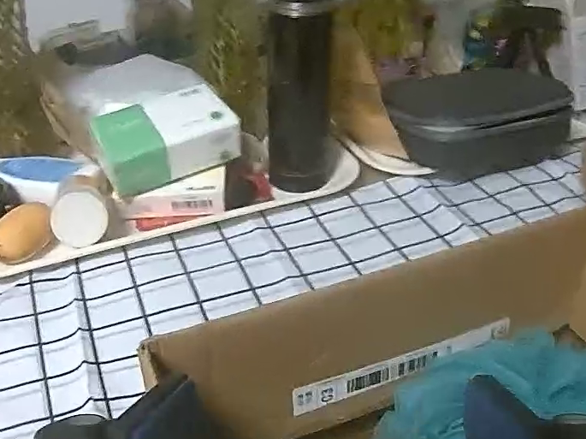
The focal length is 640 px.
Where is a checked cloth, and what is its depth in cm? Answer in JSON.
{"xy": [38, 331], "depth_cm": 47.9}
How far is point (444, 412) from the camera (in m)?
0.263
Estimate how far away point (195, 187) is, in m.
0.600
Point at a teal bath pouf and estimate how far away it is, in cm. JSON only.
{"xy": [543, 374], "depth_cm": 26.5}
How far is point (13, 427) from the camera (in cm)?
39.8
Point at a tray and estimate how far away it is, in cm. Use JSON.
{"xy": [13, 263], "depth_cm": 53.4}
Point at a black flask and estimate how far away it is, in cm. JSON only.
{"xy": [301, 74], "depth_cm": 59.0}
